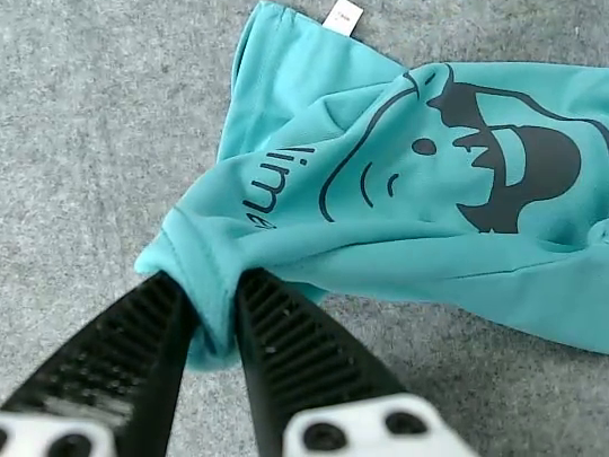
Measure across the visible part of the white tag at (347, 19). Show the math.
Actual size ≈ 1.6 cm
Endpoints: (330, 10), (357, 25)
Size in pixels = sqrt((357 - 330)^2 + (25 - 10)^2) = 31 px
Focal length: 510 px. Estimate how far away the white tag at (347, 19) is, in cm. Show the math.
Depth = focal length * actual size / size in pixels = 510 * 1.6 / 31 = 26.3 cm
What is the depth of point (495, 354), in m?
0.236
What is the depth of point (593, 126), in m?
0.219
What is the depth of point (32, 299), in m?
0.272
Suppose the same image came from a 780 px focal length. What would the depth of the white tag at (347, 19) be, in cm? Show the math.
Depth = focal length * actual size / size in pixels = 780 * 1.6 / 31 = 40.3 cm
